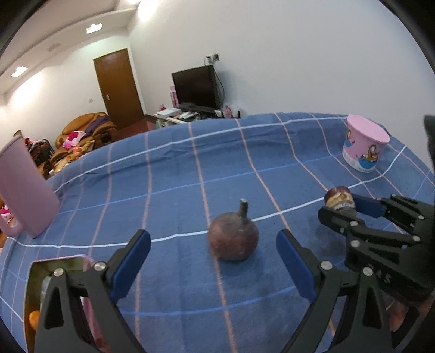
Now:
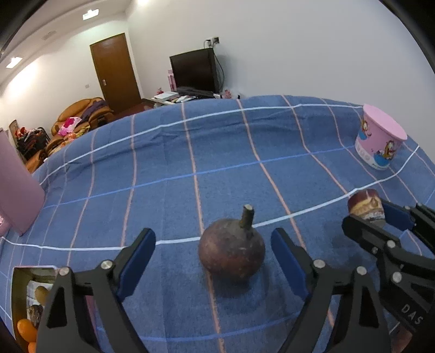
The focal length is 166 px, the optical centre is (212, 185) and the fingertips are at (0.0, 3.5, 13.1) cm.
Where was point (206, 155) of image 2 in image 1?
[210, 167]
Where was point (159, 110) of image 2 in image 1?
[170, 129]
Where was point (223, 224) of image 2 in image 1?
[225, 216]
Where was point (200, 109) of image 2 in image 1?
[204, 128]
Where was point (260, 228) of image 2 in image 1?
[255, 222]
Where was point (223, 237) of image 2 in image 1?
[225, 223]
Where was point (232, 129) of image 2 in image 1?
[232, 145]
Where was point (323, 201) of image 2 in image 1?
[309, 200]
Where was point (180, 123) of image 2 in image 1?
[189, 140]
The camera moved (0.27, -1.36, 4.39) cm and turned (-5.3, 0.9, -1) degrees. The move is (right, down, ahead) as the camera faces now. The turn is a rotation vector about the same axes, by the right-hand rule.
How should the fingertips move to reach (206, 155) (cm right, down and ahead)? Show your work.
In image 1: (210, 167)
Lens distortion: small
With the camera's turn undone = (210, 167) rotated by (5.3, -0.9, 1) degrees = (208, 151)
Shift in y = 151 − 155 = -4 px, too small to triangulate
Depth ≈ 23.1 cm
Right of the camera = (x − centre x) × depth ÷ focal length = (206 − 212) × 23.1 ÷ 166 = -0.8 cm
Down from the camera = (y − centre y) × depth ÷ focal length = (155 − 185) × 23.1 ÷ 166 = -4.2 cm
Offset = (right, down, depth) − fingertips = (-0.8, -4.2, 23.1) − (0.0, 3.5, 13.1) = (-0.8, -7.7, 10.0) cm
Between the fingers? no
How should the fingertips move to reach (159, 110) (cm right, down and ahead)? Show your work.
In image 1: (170, 129)
Lens distortion: too large to triangulate
Depth ≈ 24.6 cm
Right of the camera ≈ -8.8 cm
Down from the camera ≈ -12.5 cm
Offset = (right, down, depth) − fingertips = (-8.8, -12.5, 24.6) − (0.0, 3.5, 13.1) = (-8.8, -16.0, 11.5) cm
Between the fingers? no
